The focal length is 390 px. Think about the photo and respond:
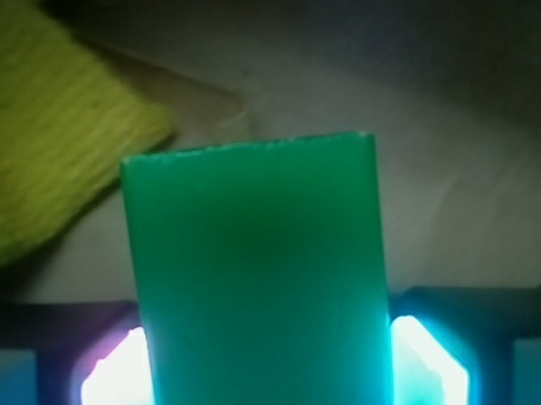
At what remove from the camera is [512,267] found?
0.222ft

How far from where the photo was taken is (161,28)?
6.2cm

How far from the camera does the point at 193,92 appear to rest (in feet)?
0.21

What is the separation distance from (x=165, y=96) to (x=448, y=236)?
5.3 centimetres

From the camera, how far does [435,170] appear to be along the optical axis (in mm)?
67

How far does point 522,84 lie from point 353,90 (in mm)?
27

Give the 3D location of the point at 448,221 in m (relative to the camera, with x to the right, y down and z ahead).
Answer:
(0.031, 0.003, 0.067)

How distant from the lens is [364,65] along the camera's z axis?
6.4 cm

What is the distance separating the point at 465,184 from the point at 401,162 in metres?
0.01

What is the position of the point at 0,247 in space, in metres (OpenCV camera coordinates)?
(-0.037, 0.006, 0.050)

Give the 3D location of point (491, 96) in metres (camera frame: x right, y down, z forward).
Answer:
(0.037, -0.017, 0.063)

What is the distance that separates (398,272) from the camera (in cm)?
6.7

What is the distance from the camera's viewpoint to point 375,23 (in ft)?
0.20

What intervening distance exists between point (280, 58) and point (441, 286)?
0.05 m

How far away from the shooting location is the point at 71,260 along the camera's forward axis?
6.2 centimetres

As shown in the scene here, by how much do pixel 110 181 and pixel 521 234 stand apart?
0.07 metres

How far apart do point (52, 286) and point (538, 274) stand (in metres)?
0.08

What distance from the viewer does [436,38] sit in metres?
0.06
